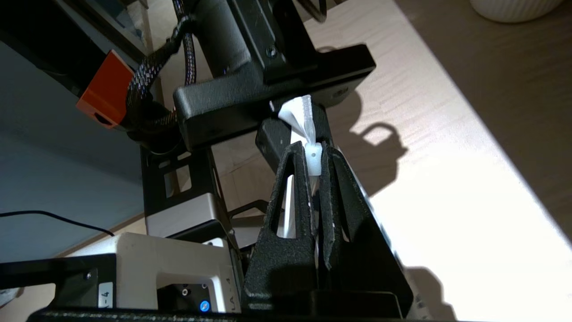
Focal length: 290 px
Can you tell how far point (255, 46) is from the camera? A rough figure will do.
About 14 cm.
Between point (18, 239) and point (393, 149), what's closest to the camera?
Point (393, 149).
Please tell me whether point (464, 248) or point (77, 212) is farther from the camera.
Point (77, 212).
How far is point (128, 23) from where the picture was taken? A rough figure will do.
About 205 cm.
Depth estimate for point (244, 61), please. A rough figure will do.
About 15 cm.
